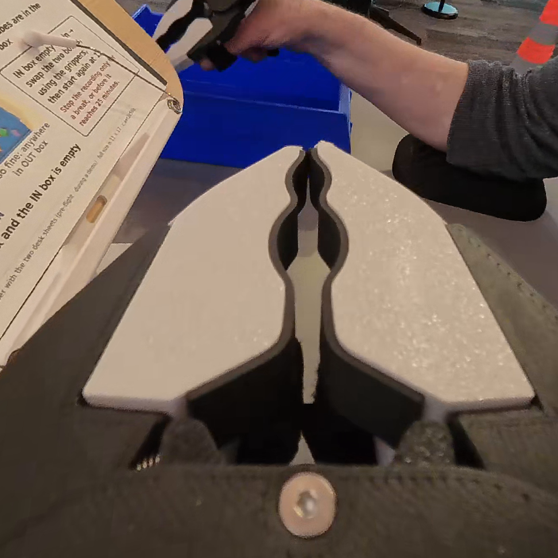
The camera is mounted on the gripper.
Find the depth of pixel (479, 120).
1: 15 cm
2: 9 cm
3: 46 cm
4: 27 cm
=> 3
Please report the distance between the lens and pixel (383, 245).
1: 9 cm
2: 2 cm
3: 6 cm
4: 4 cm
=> 1
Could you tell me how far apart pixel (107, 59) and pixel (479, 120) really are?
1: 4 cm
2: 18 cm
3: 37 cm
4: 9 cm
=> 3
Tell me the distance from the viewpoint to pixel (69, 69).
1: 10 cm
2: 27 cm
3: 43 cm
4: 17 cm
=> 2
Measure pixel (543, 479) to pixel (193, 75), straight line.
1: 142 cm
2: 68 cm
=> 2
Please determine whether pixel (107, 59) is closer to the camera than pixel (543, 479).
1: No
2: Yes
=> 1
